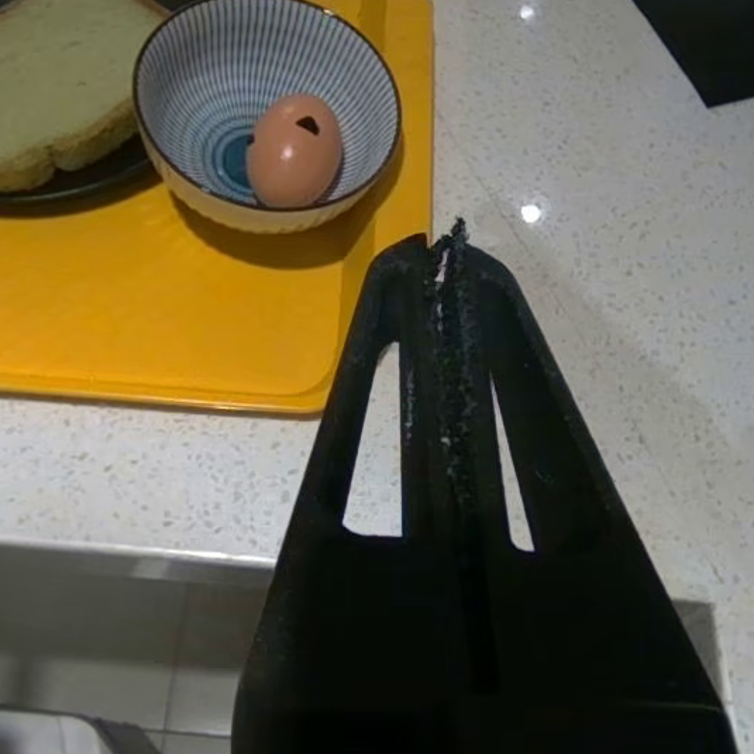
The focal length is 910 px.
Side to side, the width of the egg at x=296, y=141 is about 3.8 centimeters.
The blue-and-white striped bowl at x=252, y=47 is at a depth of 39.6 centimeters.
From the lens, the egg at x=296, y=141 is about 36.2 centimeters away.
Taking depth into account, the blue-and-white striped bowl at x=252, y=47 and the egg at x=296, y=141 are 6.3 centimeters apart.
